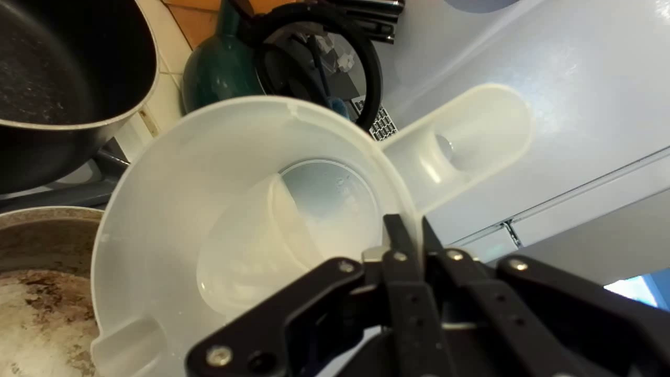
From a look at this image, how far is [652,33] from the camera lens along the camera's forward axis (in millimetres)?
864

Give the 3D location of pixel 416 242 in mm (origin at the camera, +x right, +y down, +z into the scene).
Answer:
(29, 19, 141)

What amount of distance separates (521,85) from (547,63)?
7.3 centimetres

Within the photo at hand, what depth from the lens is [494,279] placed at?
0.108 m

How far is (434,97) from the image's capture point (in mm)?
1023

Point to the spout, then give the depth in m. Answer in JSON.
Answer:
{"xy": [134, 342], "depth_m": 0.178}

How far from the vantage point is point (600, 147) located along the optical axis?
3.060 feet

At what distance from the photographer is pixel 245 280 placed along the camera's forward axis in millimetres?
203

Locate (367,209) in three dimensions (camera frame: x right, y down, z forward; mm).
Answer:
(15, 9, 190)

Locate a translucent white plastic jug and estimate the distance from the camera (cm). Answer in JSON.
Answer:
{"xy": [204, 178], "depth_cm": 19.3}

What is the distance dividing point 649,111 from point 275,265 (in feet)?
3.441

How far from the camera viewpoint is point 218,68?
411 millimetres

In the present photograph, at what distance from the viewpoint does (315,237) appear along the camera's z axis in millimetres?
205

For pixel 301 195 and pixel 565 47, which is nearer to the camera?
pixel 301 195

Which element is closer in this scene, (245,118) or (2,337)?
(245,118)

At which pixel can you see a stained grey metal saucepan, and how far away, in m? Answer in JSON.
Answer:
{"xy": [45, 319], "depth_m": 0.215}

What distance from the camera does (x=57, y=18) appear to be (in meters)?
0.298

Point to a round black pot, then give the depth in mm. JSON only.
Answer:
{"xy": [57, 68], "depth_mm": 302}

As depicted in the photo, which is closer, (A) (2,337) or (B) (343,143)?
(B) (343,143)

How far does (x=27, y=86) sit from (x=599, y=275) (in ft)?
6.368

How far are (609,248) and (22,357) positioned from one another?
189.8cm
